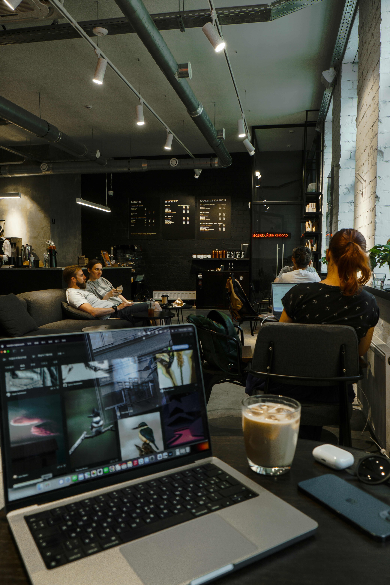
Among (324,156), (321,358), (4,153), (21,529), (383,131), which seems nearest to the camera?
(21,529)

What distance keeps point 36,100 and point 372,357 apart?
7.13 metres

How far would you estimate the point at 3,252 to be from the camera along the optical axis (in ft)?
27.1

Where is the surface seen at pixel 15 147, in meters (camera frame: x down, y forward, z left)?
(-3.53, 9.49, 4.37)

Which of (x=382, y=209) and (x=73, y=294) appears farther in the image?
(x=73, y=294)

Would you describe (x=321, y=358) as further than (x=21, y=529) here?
Yes

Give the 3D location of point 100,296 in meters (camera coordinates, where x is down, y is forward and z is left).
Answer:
(0.05, 5.18, 1.25)

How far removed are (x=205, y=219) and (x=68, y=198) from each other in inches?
137

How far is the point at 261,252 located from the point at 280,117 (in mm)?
2737

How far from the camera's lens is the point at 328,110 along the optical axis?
692 cm

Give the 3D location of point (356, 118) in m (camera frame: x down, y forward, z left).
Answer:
(-2.12, 4.76, -1.96)

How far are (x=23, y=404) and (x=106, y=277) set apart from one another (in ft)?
24.4

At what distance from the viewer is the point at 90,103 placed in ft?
22.7

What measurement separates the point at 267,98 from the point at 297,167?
8.81 feet

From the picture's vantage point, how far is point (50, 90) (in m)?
6.46

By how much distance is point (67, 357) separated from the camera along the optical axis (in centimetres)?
63

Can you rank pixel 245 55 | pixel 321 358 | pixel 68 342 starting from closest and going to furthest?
pixel 68 342 → pixel 321 358 → pixel 245 55

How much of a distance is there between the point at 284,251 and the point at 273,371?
7.18 metres

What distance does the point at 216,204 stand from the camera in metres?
10.1

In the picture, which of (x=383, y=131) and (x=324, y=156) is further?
(x=324, y=156)

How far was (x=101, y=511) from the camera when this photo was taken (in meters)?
0.55

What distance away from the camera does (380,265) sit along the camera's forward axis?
6.86 feet

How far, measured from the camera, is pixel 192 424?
27.8 inches
